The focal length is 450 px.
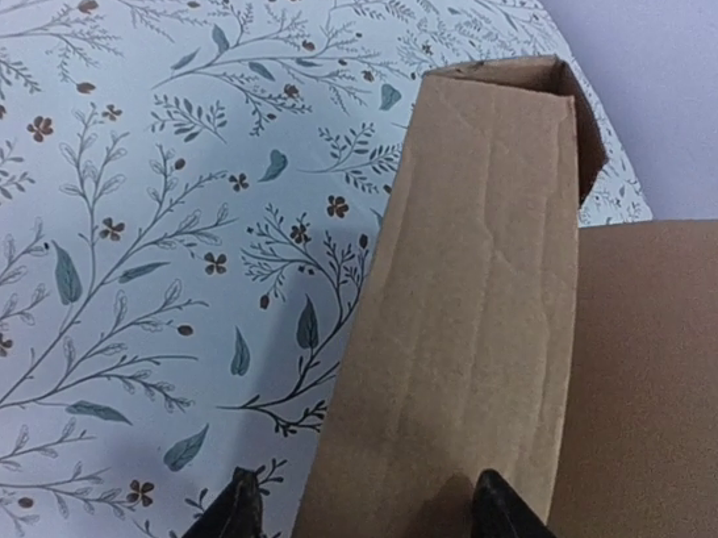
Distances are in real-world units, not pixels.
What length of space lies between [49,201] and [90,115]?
0.061m

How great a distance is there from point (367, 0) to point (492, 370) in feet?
1.295

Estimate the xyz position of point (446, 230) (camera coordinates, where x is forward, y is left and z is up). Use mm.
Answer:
(128, -25, 11)

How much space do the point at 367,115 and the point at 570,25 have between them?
56.4 centimetres

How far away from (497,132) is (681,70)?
0.649m

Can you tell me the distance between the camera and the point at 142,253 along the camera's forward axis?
0.226 metres

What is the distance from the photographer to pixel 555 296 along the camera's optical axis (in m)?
0.116

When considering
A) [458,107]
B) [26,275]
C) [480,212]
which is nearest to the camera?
[480,212]

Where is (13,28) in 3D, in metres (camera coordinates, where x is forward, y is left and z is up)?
(0.207, 0.230, 0.158)

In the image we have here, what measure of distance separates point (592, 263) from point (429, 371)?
13.2cm

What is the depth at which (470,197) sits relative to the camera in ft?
0.434

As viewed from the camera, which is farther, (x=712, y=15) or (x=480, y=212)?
(x=712, y=15)

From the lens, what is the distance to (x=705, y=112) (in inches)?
20.45

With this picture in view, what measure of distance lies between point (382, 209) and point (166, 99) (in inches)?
6.58

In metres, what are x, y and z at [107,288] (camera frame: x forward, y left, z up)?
(0.212, 0.133, -0.011)

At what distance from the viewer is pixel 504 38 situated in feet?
1.625

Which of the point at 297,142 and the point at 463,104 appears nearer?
the point at 463,104

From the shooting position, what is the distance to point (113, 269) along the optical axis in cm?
21.6

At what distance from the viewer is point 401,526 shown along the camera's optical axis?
0.306 ft

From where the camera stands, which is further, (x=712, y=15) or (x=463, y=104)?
(x=712, y=15)

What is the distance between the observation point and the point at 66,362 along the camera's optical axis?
191 mm

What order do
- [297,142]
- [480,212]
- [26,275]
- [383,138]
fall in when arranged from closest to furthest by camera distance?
[480,212], [26,275], [297,142], [383,138]

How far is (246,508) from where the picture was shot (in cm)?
8.2
